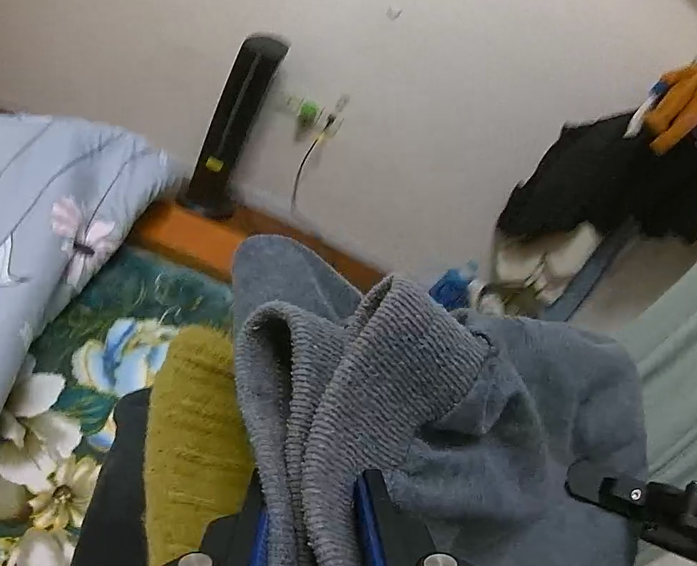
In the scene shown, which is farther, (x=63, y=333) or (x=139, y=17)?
(x=139, y=17)

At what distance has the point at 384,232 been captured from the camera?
1.771 m

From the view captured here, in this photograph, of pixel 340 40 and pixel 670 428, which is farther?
pixel 340 40

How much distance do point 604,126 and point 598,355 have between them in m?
1.491

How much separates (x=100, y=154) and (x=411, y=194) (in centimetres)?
124.7

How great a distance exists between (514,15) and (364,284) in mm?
1185

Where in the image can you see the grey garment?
(482, 434)

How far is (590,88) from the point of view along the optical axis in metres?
1.321

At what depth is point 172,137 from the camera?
159.9 centimetres

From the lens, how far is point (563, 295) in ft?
5.239

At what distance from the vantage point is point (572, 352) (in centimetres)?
16.0

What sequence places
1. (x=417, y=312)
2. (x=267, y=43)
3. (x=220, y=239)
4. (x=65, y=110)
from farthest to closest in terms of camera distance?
(x=65, y=110) → (x=267, y=43) → (x=220, y=239) → (x=417, y=312)

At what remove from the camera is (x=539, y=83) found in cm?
135.1

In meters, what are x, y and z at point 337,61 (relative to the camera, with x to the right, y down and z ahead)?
(-0.022, -0.780, 1.404)

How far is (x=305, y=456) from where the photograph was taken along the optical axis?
0.309ft

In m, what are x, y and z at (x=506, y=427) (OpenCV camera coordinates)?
(0.053, 0.045, 0.133)

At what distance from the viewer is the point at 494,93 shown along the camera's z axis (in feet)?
4.593

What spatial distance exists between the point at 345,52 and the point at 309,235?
74.5 cm
